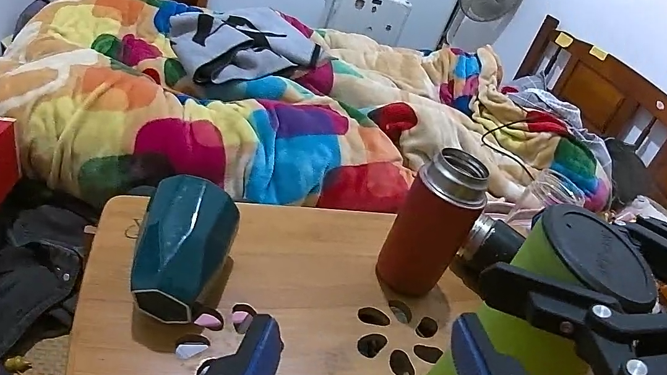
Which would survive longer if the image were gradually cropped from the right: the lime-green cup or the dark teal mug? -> the dark teal mug
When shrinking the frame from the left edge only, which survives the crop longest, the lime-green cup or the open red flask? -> the lime-green cup
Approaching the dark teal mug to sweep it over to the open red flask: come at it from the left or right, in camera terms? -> left
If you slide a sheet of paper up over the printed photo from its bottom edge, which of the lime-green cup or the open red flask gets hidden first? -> the lime-green cup
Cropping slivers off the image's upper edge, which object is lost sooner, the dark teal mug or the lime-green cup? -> the dark teal mug
